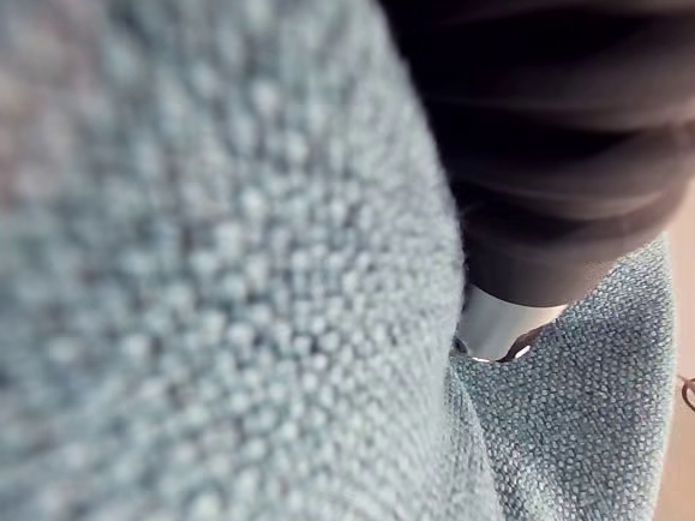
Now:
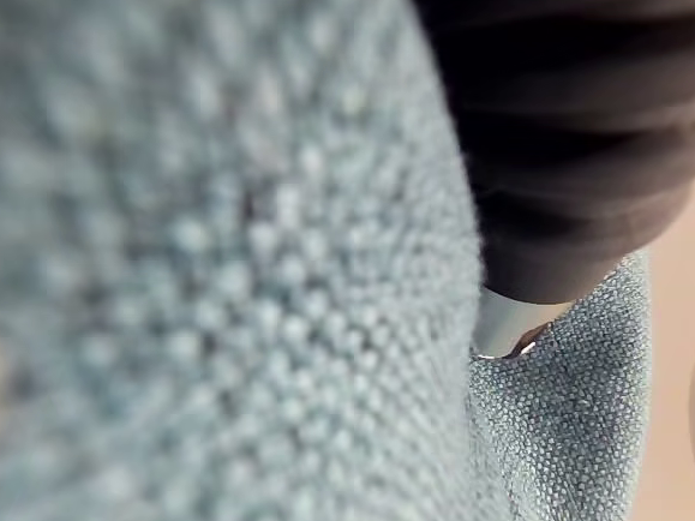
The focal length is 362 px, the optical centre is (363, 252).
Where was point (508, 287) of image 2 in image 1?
on the gripper
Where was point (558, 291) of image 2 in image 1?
on the gripper
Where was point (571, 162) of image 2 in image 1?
on the gripper
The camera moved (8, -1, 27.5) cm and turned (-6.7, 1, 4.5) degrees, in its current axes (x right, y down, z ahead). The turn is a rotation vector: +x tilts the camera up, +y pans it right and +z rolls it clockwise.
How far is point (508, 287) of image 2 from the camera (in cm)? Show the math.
Match in image 1: it moves with the camera, so can't triangulate
Depth ≈ 7.5 cm
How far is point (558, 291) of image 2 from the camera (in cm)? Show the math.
Match in image 1: it moves with the camera, so can't triangulate
Depth ≈ 7.3 cm
